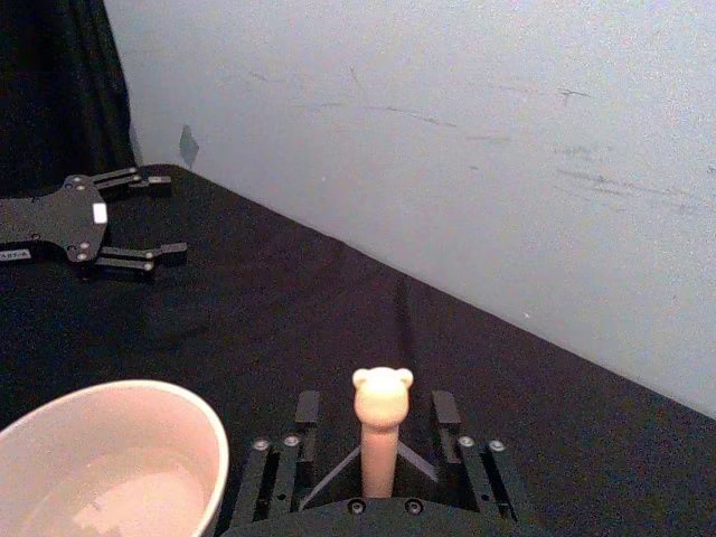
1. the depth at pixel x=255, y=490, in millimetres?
117 millimetres
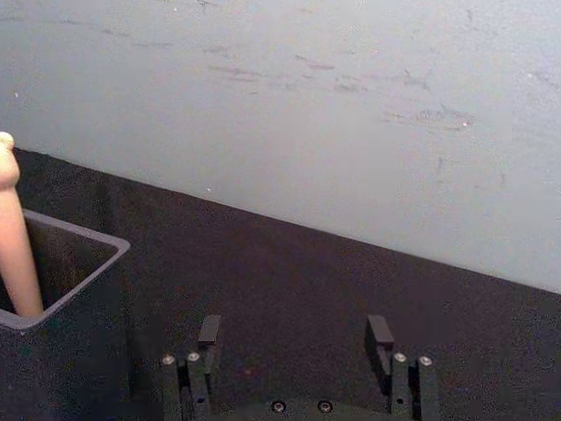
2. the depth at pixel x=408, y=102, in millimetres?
354 millimetres
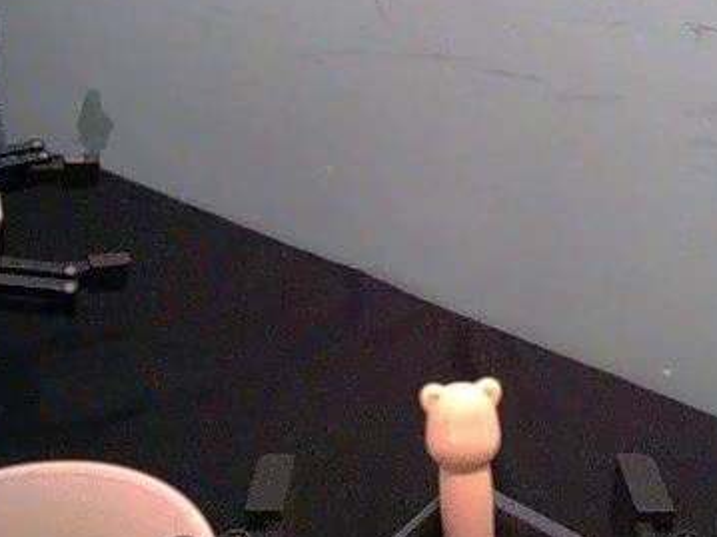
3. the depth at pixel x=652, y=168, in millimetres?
445 millimetres
